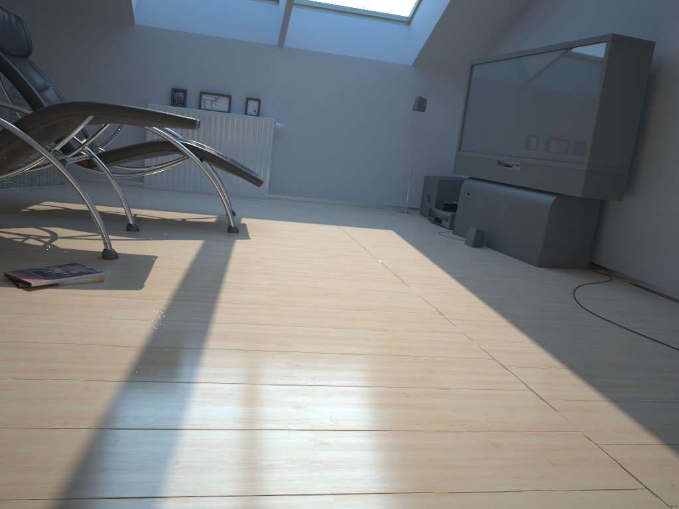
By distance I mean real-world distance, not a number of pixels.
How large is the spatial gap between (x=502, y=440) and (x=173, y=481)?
0.78m

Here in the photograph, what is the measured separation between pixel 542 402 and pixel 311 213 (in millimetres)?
3722

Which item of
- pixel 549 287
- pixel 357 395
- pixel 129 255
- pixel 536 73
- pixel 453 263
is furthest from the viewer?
pixel 536 73

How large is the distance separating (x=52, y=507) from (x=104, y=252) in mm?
1903

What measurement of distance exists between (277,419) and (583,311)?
1939mm

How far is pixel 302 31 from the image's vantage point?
5.88 meters

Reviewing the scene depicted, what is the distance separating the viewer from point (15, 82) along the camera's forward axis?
3453 mm

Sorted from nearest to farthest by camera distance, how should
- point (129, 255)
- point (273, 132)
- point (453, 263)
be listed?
point (129, 255) < point (453, 263) < point (273, 132)

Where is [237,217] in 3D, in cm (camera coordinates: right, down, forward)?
(-79, -29, 453)

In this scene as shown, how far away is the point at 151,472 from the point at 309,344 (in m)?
0.85

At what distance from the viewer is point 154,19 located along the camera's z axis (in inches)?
218

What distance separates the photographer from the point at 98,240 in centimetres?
314

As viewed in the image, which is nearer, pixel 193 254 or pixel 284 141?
pixel 193 254

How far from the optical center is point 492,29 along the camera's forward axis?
550 cm

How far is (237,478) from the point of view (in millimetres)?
1152

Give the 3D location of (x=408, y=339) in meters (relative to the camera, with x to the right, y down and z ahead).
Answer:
(0.25, 0.30, 2.10)

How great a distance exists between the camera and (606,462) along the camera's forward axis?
54.4 inches

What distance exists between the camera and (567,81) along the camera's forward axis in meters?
3.75

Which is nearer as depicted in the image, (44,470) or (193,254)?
(44,470)

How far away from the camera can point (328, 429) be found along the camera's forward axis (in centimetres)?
139

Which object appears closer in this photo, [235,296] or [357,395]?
[357,395]

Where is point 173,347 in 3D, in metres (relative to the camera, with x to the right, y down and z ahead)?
(-0.50, 0.28, 1.78)

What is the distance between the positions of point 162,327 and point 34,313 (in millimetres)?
420
